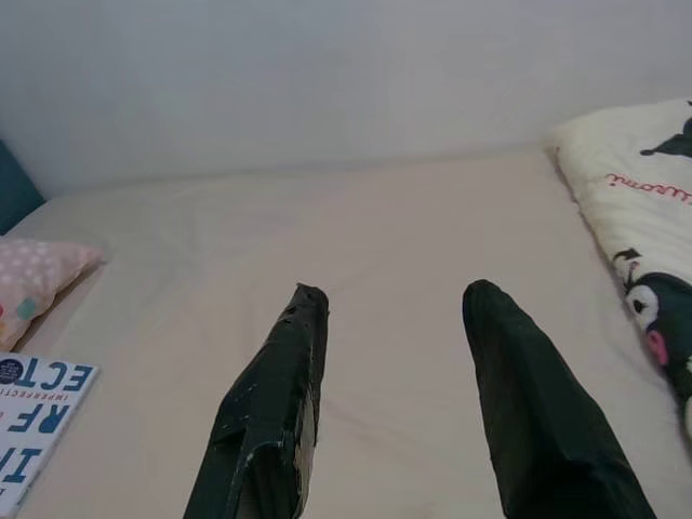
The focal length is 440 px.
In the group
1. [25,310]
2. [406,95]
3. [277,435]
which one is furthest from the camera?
[406,95]

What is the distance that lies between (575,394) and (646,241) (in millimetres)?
612

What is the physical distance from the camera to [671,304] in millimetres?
491

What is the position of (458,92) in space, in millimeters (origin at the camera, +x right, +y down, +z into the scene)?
(213, -330, 883)

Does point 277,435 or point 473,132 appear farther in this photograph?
point 473,132

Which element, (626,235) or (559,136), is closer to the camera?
(626,235)

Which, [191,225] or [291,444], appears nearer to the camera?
[291,444]

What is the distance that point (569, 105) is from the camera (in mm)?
884

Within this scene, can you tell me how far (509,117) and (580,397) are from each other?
0.937 metres

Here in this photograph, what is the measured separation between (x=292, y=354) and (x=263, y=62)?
36.43 inches

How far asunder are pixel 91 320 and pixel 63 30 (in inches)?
24.17

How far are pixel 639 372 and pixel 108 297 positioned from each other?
803mm

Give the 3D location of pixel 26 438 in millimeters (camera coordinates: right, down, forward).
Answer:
(-408, 226, 554)

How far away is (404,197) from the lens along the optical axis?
859 mm

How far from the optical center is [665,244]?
0.562m

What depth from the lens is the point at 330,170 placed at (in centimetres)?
99.4

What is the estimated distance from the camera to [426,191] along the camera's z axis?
860 millimetres

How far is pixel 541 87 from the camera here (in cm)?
87.0

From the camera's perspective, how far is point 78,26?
0.895 metres

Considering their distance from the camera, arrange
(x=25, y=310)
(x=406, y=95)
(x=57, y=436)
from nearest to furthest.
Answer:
(x=57, y=436), (x=25, y=310), (x=406, y=95)

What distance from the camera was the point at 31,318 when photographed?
730 mm

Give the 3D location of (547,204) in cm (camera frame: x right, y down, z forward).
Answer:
(34.1, -9.3, 77.3)

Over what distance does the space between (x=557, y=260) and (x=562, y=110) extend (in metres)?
0.393
